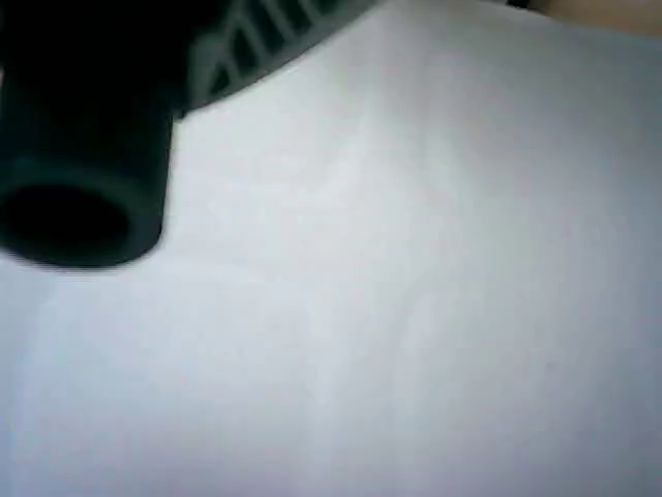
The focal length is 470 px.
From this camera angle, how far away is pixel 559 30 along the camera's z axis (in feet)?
0.636

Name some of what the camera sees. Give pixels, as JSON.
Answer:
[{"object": "black sleeve", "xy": [83, 177]}]
